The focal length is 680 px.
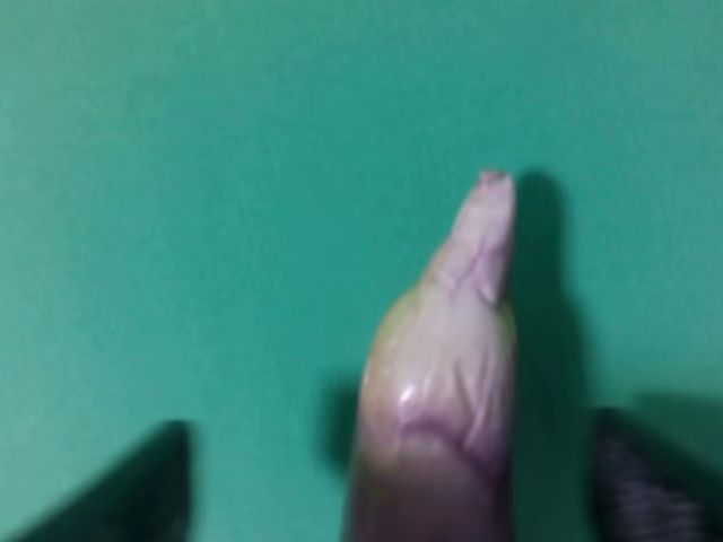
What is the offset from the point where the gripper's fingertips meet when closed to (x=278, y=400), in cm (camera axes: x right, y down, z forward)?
(-2.3, -0.2, 3.9)

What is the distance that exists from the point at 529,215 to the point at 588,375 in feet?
0.115

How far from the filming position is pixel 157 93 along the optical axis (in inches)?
5.86

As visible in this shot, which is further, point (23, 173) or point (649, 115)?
point (23, 173)

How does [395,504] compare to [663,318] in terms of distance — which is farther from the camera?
[663,318]

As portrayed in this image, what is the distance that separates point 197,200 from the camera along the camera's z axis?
0.152 m

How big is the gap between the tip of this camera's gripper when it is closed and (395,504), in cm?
1.2

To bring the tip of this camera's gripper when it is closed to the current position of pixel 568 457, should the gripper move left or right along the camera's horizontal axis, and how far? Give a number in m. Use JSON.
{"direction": "right", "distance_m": 0.039}

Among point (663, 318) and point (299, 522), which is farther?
point (299, 522)

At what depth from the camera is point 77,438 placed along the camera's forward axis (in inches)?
6.89

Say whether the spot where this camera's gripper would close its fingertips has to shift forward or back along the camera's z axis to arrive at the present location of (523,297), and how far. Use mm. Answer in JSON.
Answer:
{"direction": "forward", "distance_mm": 19}

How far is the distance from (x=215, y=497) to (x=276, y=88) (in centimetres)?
9.9

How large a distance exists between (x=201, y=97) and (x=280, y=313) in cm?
5.0

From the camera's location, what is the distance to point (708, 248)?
0.423ft

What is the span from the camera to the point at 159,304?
161 millimetres

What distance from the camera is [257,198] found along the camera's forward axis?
0.149 meters

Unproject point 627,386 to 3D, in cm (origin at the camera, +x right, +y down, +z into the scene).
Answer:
(5.4, 2.2, 13.8)

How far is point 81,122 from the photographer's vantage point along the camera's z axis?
155 millimetres

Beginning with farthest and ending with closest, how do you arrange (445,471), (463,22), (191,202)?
(191,202), (463,22), (445,471)

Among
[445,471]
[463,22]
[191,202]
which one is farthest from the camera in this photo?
[191,202]

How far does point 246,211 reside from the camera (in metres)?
0.150

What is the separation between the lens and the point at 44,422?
176mm

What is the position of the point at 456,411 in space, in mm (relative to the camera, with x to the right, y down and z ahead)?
(16, 22, 108)

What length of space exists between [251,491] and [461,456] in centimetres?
7.5

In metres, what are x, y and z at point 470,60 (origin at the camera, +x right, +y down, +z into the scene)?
(0.022, -0.041, 0.132)

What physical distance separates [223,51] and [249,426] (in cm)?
8.5
